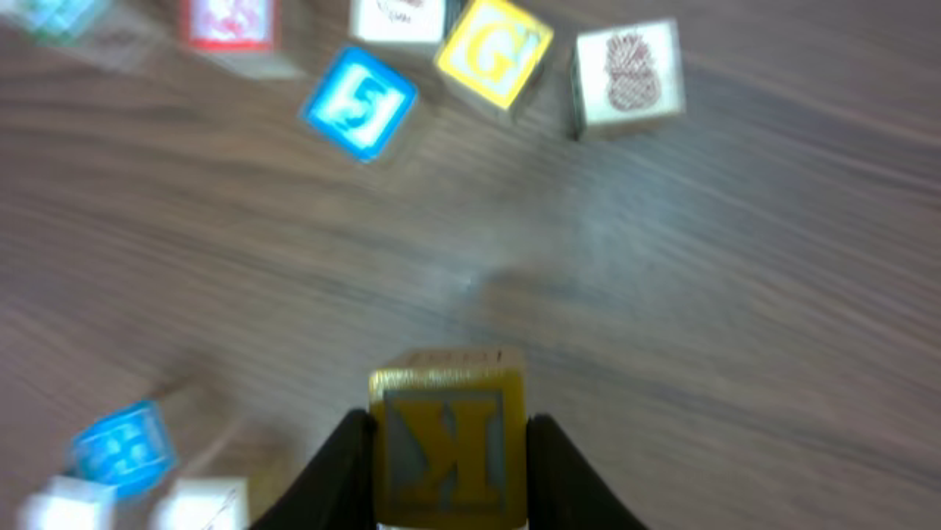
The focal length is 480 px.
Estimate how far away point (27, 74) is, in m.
0.212
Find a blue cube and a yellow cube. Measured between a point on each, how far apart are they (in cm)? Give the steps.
Blue cube: pixel (358, 108), depth: about 16.0 cm
Yellow cube: pixel (491, 53), depth: about 15.3 cm
Difference across the image: about 4.7 cm
Depth difference = 16.0 - 15.3 = 0.7 cm
Total distance = sqrt(difference across the image^2 + depth difference^2) = sqrt(4.7^2 + 0.7^2) = 4.8 cm
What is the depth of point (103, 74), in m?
0.207
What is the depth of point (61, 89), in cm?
21.0
